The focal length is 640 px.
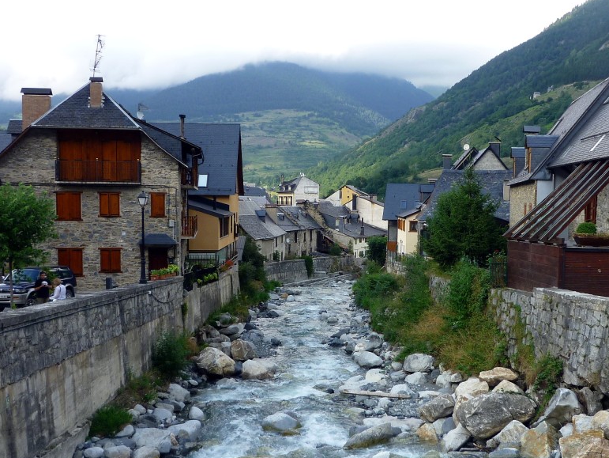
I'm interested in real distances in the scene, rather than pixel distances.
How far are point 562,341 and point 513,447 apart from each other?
3.60m

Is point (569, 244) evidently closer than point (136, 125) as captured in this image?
Yes

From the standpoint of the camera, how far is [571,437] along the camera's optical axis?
13.2 m

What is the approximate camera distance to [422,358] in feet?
74.6

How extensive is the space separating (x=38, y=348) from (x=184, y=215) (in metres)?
20.2

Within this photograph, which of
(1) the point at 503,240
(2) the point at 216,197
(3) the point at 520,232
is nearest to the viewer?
(3) the point at 520,232

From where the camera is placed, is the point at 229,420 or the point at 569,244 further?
the point at 569,244

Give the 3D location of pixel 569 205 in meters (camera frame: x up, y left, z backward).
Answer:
(0.79, -8.77, -20.70)

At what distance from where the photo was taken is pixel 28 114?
36497 mm

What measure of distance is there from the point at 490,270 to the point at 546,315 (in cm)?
602

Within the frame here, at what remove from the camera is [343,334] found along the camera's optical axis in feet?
105

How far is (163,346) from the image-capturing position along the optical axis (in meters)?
21.7

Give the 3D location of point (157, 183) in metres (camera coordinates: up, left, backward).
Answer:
(2.11, 6.95, -31.34)

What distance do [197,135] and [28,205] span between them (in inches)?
845

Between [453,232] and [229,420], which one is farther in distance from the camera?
[453,232]

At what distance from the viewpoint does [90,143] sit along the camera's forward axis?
103 feet

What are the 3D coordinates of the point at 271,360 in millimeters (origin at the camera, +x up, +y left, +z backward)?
(-5289, 1318, -25713)

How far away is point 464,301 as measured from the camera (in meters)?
23.6

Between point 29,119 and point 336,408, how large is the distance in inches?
1026

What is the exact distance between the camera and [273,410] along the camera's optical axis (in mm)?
18754

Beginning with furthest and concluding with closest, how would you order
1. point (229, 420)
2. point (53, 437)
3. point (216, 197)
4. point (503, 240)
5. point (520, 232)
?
1. point (216, 197)
2. point (503, 240)
3. point (520, 232)
4. point (229, 420)
5. point (53, 437)

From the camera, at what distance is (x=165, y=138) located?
110 feet

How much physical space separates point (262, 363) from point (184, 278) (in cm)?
601
